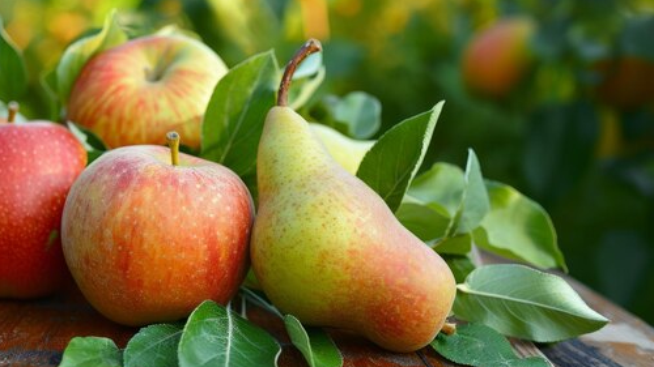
the apple at (156, 233) breadth	3 inches
est. length of the green pear at (338, 242)	4 inches
the green pear at (338, 242) grasp width	2 inches
larger by longest dimension, the pear stem at (293, 65) vs the green leaf at (525, 303)	The green leaf
dist the apple at (156, 233) to the green pear at (338, 242)	3 inches
